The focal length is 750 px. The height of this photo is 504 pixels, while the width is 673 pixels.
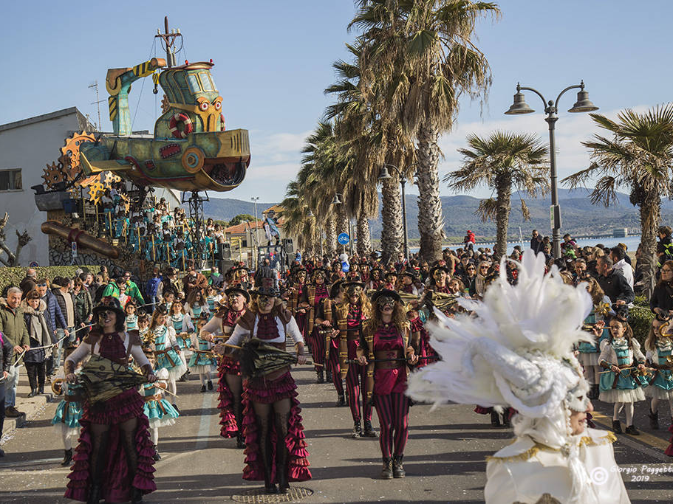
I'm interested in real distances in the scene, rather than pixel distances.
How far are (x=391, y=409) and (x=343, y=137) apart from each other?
23.9 meters

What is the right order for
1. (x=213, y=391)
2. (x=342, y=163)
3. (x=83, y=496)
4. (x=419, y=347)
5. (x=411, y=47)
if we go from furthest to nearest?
(x=342, y=163) → (x=411, y=47) → (x=213, y=391) → (x=419, y=347) → (x=83, y=496)

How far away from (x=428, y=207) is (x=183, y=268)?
16.9 metres

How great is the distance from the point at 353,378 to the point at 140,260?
27.6m

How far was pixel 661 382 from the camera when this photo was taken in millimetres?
8654

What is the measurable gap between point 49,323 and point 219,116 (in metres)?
23.8

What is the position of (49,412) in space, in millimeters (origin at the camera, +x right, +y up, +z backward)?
(-4693, -2630, -12321)

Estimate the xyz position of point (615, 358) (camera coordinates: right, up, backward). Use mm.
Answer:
(3266, -1253, -8833)

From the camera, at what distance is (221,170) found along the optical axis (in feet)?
120

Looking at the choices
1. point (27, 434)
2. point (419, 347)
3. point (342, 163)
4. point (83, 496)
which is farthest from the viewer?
point (342, 163)

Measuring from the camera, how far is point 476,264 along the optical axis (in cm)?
1716

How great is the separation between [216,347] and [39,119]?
39573 millimetres

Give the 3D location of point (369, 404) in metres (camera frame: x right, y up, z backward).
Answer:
(0.37, -1.72, -8.53)

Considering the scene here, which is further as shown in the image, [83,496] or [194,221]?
[194,221]

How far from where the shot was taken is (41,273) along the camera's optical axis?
25.9 meters

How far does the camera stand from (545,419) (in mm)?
3804

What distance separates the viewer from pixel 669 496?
638 cm

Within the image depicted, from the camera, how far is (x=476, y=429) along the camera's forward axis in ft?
31.0

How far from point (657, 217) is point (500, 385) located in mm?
13783

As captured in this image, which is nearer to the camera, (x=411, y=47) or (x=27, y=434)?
(x=27, y=434)

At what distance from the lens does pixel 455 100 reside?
69.3 ft

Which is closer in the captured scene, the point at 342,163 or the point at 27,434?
the point at 27,434

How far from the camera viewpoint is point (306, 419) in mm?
10757
